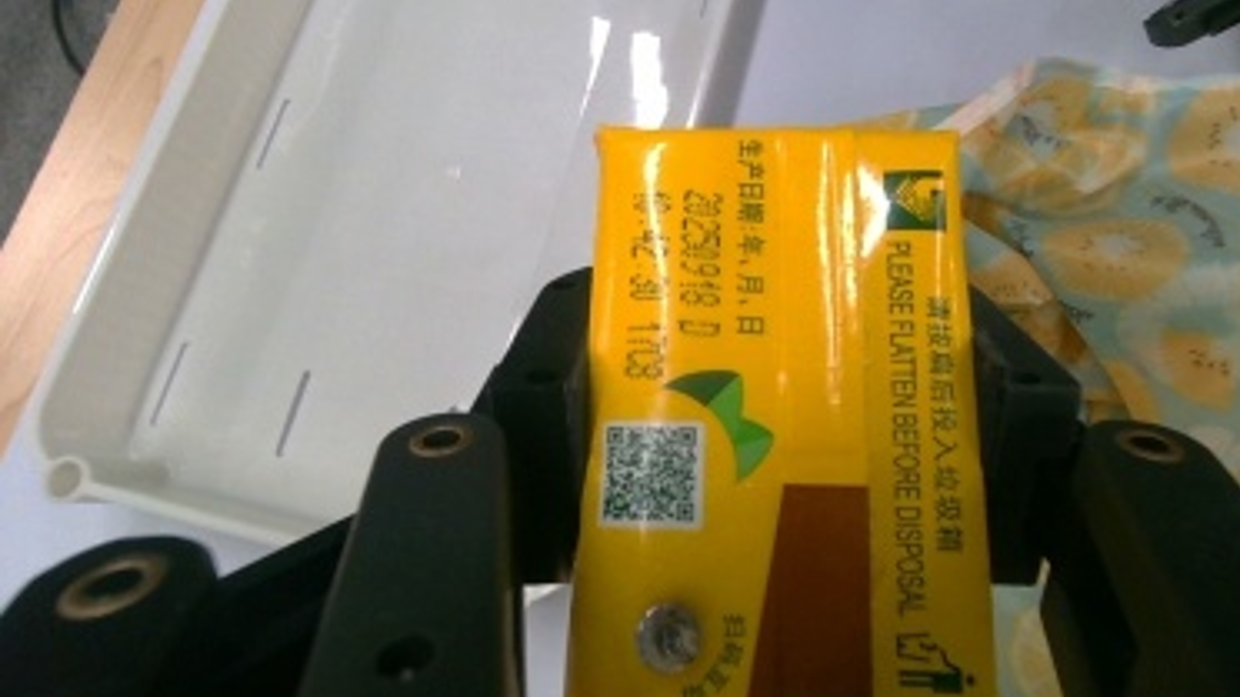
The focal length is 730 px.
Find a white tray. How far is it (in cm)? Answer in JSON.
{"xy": [355, 208], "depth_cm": 31.0}
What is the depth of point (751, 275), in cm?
8.9
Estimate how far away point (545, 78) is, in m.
0.324
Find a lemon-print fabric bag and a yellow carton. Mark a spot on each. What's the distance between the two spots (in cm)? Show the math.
Lemon-print fabric bag: at (1181, 248), depth ≈ 23.6 cm
Yellow carton: at (781, 621), depth ≈ 7.8 cm
Gap across the image ≈ 16.0 cm
Depth gap = 23.6 − 7.8 = 15.8 cm
Total distance = √(gap across the image² + depth gap²) = √(16.0² + 15.8²) = 22.5 cm
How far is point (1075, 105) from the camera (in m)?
0.258
